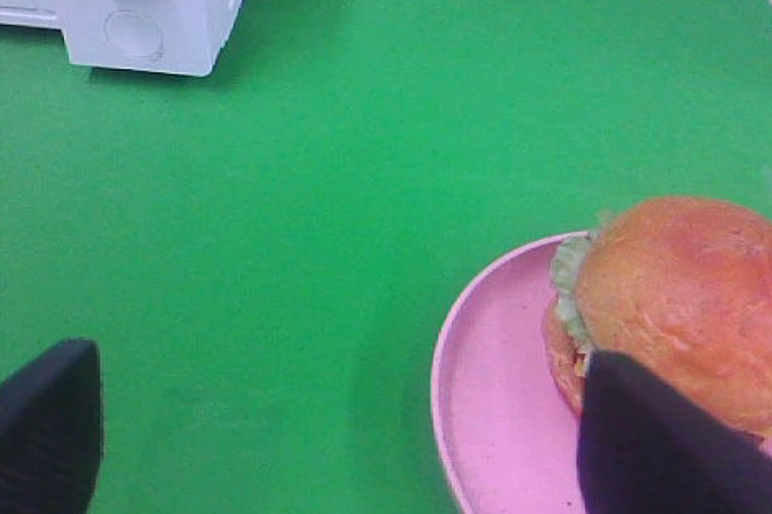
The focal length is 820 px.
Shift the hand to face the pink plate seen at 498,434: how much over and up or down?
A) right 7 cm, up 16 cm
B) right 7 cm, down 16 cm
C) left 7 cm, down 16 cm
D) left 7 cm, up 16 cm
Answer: B
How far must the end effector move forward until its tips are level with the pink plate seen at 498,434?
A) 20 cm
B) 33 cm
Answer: A
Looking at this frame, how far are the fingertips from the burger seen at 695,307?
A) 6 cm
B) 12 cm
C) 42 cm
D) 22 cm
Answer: D
